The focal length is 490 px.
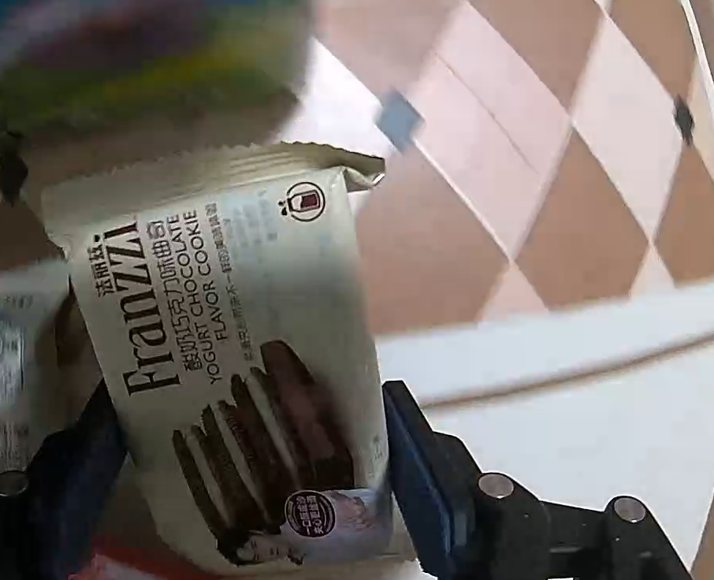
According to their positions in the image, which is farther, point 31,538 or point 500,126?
point 500,126

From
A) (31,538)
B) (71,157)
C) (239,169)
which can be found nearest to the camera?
(31,538)

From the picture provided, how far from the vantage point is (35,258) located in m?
0.10

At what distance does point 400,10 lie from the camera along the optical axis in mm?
110

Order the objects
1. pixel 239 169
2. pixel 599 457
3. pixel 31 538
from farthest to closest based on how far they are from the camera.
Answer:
pixel 599 457
pixel 239 169
pixel 31 538

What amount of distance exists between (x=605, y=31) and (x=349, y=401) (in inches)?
5.12

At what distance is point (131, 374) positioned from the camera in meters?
0.08

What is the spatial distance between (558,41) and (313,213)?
9.5 cm

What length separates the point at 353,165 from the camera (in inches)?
3.27

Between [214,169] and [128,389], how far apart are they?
0.141 ft

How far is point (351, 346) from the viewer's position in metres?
0.09

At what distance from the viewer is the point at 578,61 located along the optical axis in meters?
0.12

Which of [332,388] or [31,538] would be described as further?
[332,388]

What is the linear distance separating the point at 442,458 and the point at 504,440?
0.05 metres

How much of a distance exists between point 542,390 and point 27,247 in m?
0.14

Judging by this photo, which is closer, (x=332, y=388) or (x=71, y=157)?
(x=332, y=388)

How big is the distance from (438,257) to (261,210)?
2.04 inches

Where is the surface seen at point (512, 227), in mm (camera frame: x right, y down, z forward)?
(40, -15, 118)

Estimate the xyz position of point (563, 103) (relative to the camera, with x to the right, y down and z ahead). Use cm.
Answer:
(5.9, -4.9, 11.9)

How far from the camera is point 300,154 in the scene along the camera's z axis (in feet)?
0.26

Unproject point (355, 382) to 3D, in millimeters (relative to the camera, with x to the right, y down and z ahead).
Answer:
(0, 16, 86)

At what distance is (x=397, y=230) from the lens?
11.4cm

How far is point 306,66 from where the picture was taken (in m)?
0.11
